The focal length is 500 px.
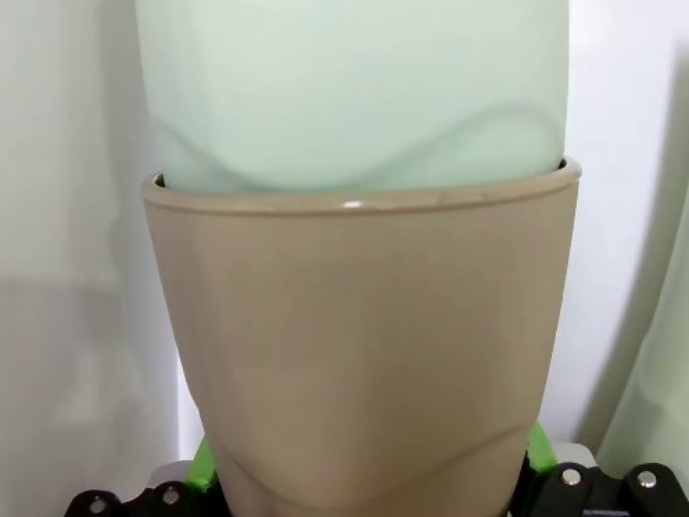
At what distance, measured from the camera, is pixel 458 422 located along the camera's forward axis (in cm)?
6.9

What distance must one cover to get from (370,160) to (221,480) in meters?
0.07

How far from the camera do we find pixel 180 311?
7.1cm

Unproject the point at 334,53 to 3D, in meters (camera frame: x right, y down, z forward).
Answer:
(-0.001, -0.022, 0.052)

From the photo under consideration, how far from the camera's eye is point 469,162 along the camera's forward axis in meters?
0.06

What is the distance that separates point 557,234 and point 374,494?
1.88 inches

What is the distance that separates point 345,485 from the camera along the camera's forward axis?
7.2 cm

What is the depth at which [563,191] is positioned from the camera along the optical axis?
63mm

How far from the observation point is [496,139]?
5.9 centimetres

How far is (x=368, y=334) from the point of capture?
60 millimetres

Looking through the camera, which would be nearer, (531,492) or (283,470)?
(283,470)

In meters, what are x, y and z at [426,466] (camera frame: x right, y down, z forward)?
(0.013, 0.032, 0.072)

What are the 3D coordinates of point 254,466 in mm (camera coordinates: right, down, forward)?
(-14, 34, 76)

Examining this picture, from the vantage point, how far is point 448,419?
0.07m

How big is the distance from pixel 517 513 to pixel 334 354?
0.07 metres

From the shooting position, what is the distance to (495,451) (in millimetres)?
78

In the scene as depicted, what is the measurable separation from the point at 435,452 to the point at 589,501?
0.140ft

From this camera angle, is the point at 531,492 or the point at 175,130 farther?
the point at 531,492

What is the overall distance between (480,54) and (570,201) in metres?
0.03

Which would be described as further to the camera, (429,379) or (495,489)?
(495,489)
